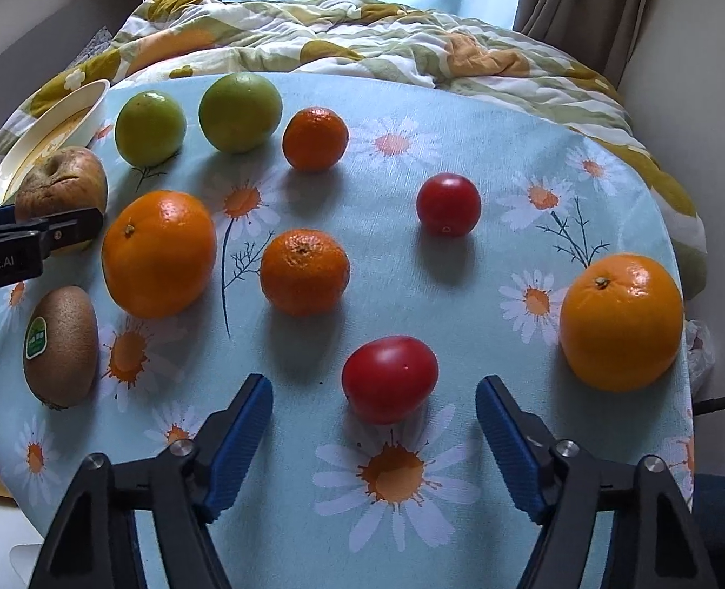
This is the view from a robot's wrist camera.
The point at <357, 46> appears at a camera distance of 64.5 centimetres.
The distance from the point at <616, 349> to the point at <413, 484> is 9.0 centimetres.
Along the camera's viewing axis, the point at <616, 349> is 9.2 centimetres out.
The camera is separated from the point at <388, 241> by 15.9 centimetres.
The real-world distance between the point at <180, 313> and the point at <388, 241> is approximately 10.7 centimetres.
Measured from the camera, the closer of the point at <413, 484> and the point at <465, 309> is the point at <413, 484>.
